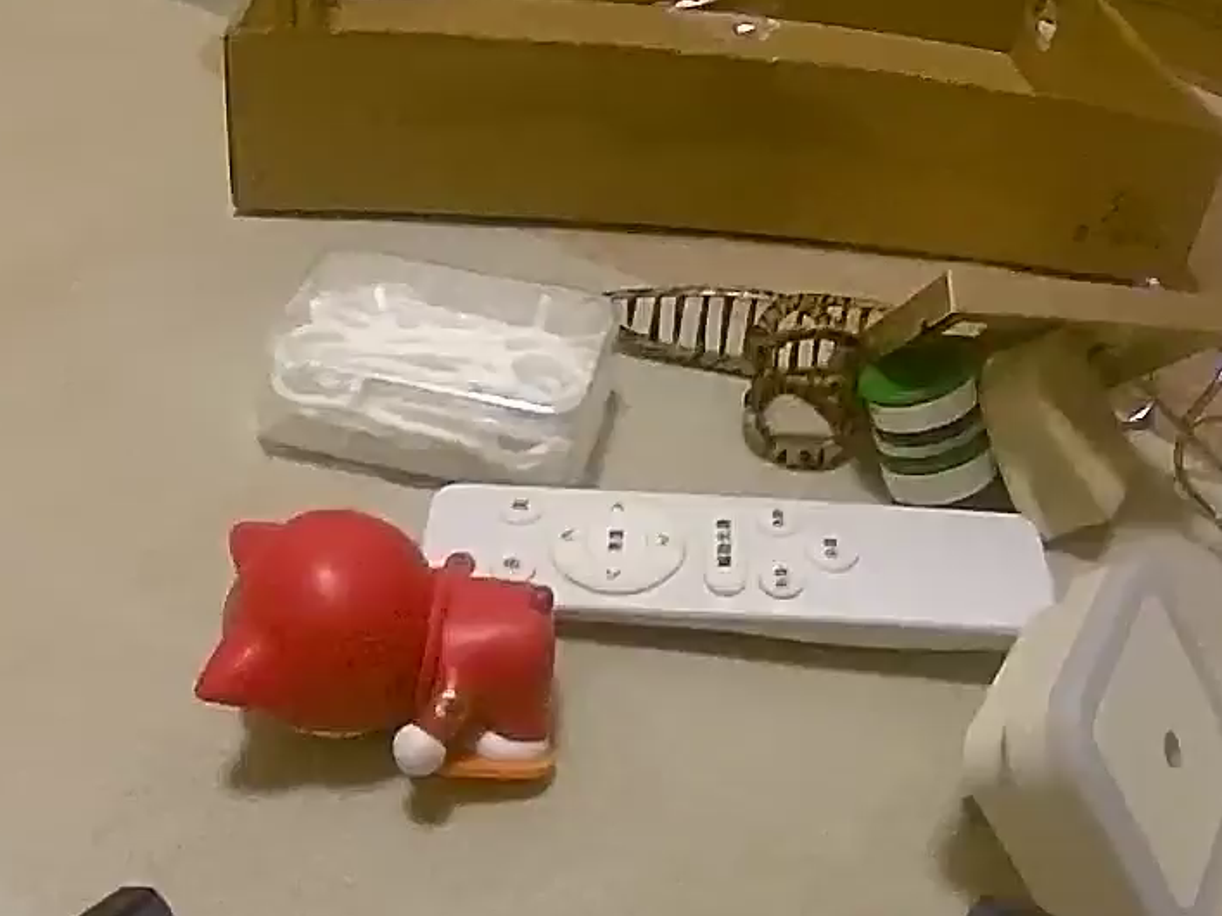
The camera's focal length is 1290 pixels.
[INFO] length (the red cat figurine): 65 millimeters
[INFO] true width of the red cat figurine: 35 millimeters
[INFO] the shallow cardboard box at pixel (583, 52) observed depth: 358 millimeters
